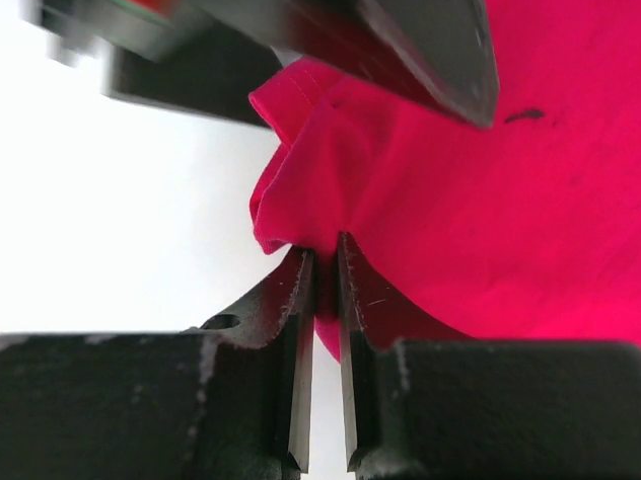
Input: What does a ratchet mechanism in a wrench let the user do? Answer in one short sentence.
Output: It lets them turn a fastener in one direction while swinging the handle back freely, without removing the wrench.
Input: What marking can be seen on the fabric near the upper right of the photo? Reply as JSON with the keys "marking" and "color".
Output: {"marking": "small smudge or spot", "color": "dark"}
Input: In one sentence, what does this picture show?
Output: A dark gripper's jaws are pinching a bright pink cloth over a white surface, with another dark mechanical part reaching in from the top.
Input: Can you estimate how far the spot at pixel (576,273) is from the pink cloth @ (473,198)? Report lengths in millimeters.
Output: roughly 68 mm
Input: From where this photo was taken, how far away is the spot at pixel (476,290)? Report lengths in millimeters.
Output: Somewhere near 187 mm.
Input: closer to camera: the spot at pixel (576,273) or the spot at pixel (440,331)?
Output: The spot at pixel (440,331) is closer to the camera.
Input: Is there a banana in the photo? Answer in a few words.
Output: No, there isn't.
Input: In this photo, does the pink cloth @ (473,198) lie less than 300 mm from the point the shot was taken from?
Output: yep
